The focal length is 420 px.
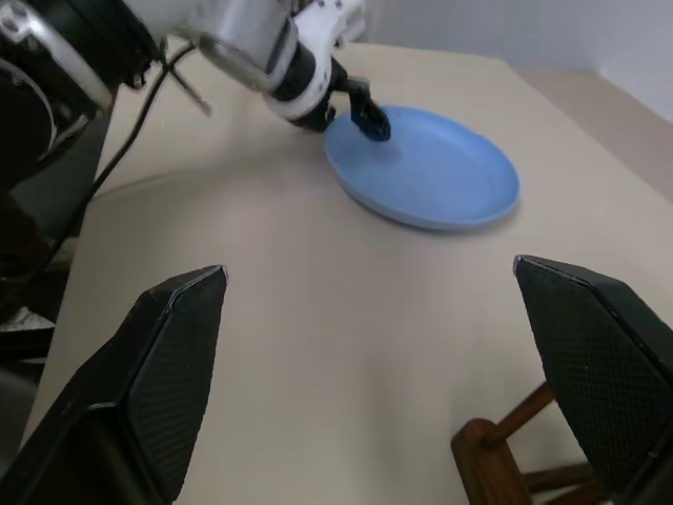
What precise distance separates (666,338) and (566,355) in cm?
2.0

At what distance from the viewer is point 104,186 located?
13.03 inches

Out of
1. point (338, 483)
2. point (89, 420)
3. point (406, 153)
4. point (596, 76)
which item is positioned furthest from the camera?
point (596, 76)

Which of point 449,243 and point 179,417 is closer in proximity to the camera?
point 179,417

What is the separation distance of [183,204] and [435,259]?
20.4cm

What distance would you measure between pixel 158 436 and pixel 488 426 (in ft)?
0.657

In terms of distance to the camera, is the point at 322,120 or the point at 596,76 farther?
the point at 596,76

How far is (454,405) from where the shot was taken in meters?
0.245

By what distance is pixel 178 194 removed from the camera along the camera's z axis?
0.335 metres

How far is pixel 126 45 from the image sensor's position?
227 millimetres

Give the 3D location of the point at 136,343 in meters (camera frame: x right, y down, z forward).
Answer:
(-0.030, 0.014, 0.063)

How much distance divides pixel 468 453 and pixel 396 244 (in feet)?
0.541

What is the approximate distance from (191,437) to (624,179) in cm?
55.4

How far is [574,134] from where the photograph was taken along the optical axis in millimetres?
544

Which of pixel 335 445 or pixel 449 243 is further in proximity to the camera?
pixel 449 243

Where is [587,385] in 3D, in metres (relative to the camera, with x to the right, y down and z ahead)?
(0.046, 0.024, 0.074)

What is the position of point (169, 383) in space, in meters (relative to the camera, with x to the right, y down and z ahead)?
(-0.026, 0.022, 0.068)

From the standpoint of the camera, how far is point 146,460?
0.199ft

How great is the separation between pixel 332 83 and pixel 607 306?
0.332 m

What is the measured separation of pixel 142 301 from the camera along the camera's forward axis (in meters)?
0.073

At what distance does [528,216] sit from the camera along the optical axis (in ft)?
1.280

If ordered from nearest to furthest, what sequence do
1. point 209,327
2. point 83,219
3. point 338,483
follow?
point 209,327 → point 338,483 → point 83,219

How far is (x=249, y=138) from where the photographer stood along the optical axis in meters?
0.400
